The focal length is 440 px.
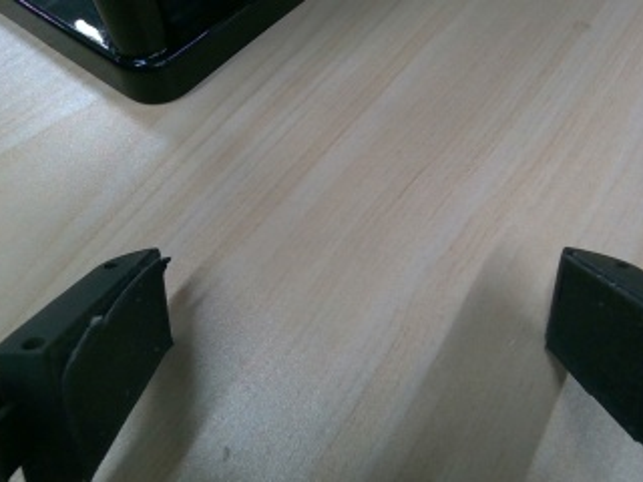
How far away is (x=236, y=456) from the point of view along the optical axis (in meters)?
0.09

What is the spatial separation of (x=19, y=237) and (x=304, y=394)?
0.08 metres

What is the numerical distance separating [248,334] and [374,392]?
0.03 metres

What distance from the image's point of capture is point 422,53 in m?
0.14

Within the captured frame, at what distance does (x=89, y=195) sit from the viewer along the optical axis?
0.12 metres

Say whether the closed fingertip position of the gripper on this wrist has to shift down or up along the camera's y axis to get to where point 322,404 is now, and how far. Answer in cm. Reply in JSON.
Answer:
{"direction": "down", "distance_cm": 2.8}

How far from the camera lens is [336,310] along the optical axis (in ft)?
0.34

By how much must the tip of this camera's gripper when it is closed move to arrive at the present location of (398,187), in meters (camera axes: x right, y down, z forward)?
(0.013, -0.022, 0.006)

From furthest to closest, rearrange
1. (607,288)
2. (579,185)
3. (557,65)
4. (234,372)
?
(557,65)
(579,185)
(234,372)
(607,288)

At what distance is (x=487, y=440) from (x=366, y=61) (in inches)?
4.53

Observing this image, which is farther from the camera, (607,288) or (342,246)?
(342,246)

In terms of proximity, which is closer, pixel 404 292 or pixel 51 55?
pixel 404 292

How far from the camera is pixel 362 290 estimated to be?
0.348 ft

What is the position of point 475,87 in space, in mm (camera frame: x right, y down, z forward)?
(49, -49, 139)

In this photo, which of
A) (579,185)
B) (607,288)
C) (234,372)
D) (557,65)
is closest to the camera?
(607,288)

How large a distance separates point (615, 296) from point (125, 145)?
12.2cm

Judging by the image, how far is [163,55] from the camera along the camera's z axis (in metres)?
0.12

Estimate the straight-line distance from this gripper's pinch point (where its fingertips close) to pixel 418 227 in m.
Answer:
0.02

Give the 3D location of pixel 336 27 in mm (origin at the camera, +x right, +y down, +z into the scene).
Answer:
(5, -74, 150)

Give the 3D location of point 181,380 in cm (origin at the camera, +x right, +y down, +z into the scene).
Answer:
(-3.1, 3.1, 9.5)

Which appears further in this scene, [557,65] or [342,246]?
[557,65]

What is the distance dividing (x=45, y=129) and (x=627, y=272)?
148 millimetres

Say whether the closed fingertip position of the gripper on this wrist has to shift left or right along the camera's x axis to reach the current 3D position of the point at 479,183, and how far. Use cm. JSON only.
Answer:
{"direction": "right", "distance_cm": 3.6}

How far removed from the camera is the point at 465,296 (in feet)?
0.35

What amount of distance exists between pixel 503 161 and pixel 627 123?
0.145 feet

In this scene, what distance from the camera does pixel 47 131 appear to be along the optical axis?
0.13 m

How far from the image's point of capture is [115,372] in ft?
0.22
